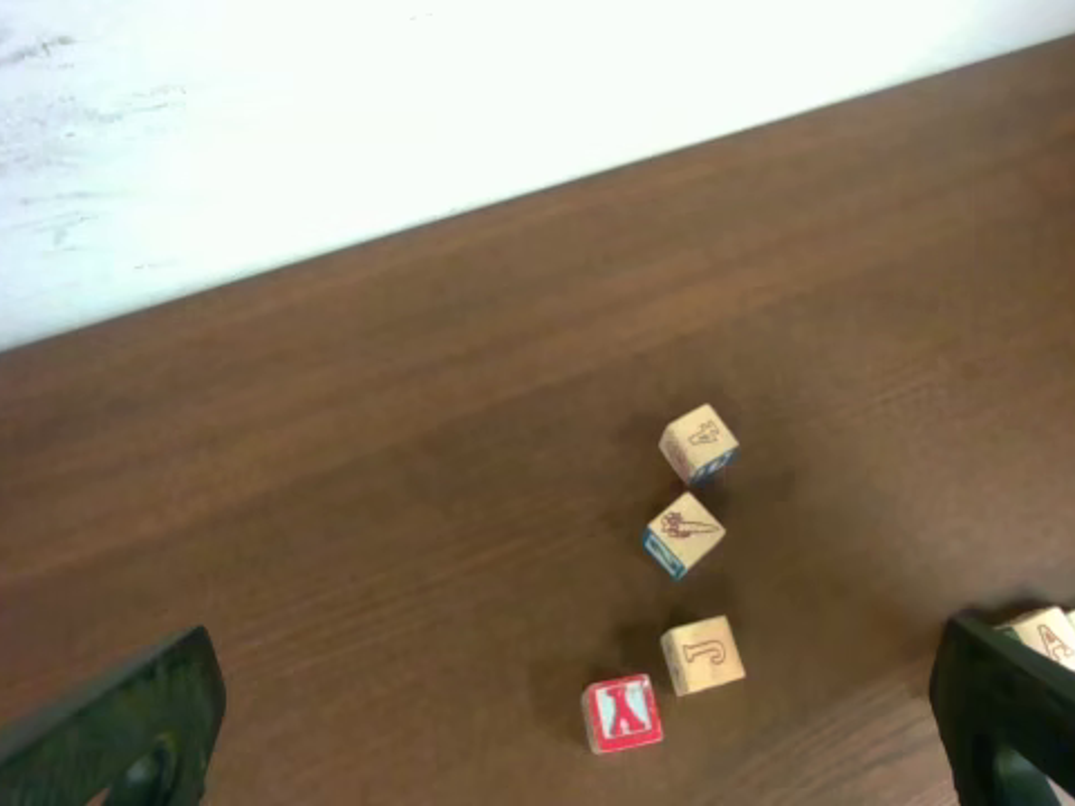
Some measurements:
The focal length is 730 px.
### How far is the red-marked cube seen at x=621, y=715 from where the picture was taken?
The depth is 33.8 centimetres.

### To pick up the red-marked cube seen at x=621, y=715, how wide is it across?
3.4 centimetres

